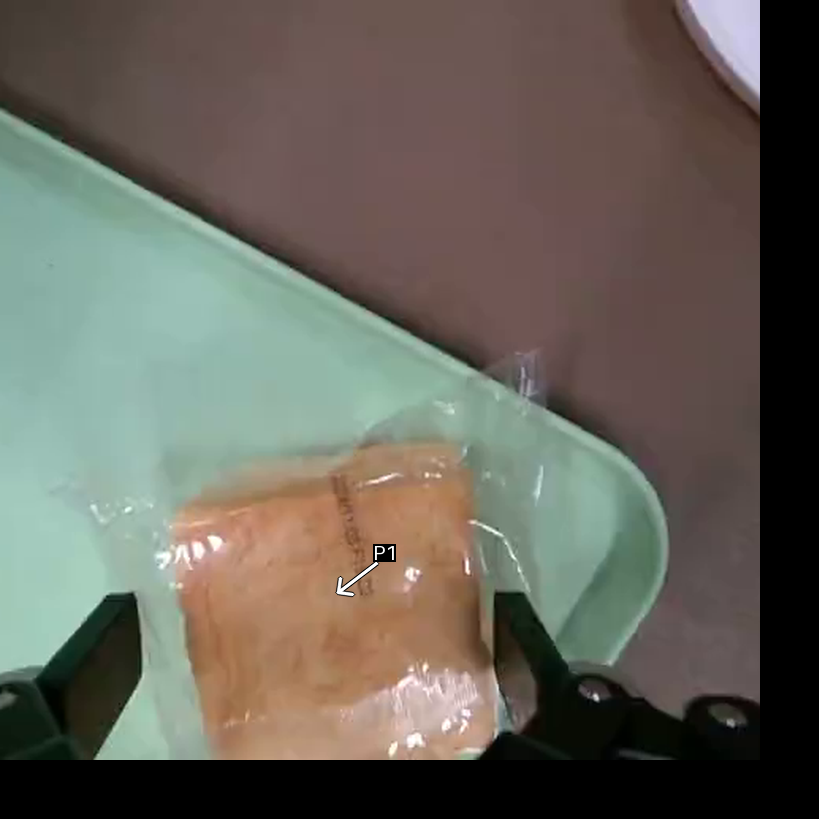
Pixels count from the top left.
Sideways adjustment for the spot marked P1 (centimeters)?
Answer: 0.5 cm to the right
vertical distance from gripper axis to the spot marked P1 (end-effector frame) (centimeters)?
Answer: 0.6 cm up
